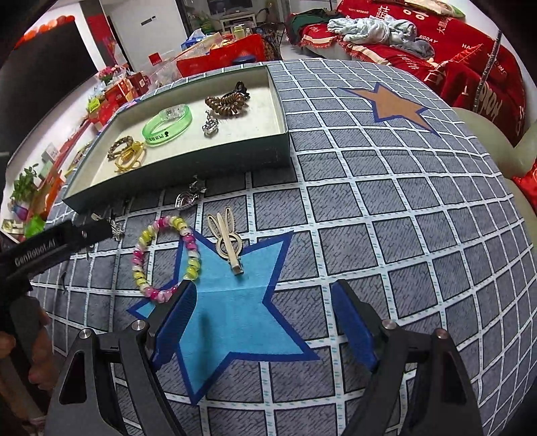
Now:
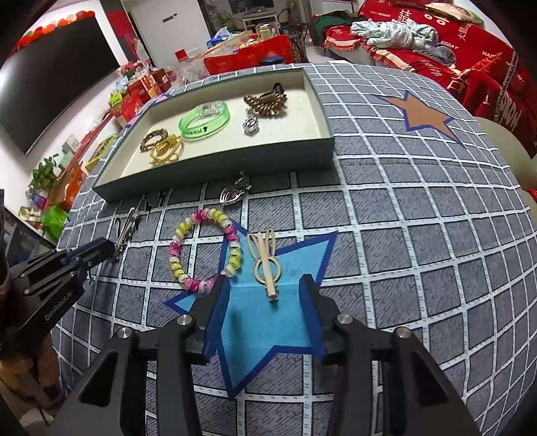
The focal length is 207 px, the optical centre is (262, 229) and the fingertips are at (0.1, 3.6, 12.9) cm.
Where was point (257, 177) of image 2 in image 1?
[213, 179]
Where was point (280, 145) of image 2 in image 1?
[236, 144]
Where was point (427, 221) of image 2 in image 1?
[395, 215]
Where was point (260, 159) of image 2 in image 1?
[217, 160]
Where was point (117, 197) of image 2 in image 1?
[86, 207]
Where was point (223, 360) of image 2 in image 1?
[182, 366]
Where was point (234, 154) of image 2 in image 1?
[191, 157]
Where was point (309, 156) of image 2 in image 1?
[265, 154]
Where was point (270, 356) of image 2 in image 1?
[226, 363]
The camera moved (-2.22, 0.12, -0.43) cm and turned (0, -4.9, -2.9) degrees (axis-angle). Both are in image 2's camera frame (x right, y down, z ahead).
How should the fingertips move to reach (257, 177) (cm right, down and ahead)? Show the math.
Match in image 1: (213, 179)
Lens distortion: too large to triangulate
Depth: about 18.9 cm
Right of the camera: about -0.5 cm
Down from the camera: about -4.9 cm
Offset = (right, down, depth) - fingertips = (-0.5, -4.9, 18.9) - (0.1, 3.6, 12.9) = (-0.6, -8.5, 6.0) cm
If I closed now, would that point be between the fingertips? no
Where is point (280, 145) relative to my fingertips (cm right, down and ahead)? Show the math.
Match in image 1: (236, 144)
Lens distortion: too large to triangulate
Depth: about 15.7 cm
Right of the camera: about 1.4 cm
Down from the camera: about -6.8 cm
Offset = (right, down, depth) - fingertips = (1.4, -6.8, 15.7) - (0.1, 3.6, 12.9) = (1.3, -10.4, 2.8) cm
If I closed now, would that point be between the fingertips? no
